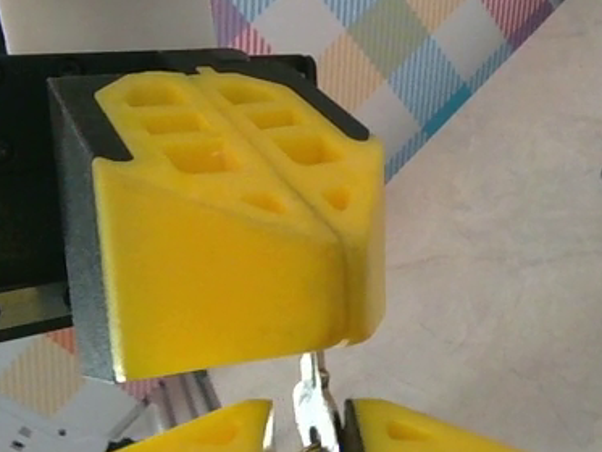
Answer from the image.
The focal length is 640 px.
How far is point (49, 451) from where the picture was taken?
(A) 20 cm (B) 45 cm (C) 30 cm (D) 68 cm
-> (B) 45 cm
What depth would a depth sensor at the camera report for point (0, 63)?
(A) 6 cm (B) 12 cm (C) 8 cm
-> (B) 12 cm
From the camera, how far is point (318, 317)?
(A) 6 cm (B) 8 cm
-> (B) 8 cm
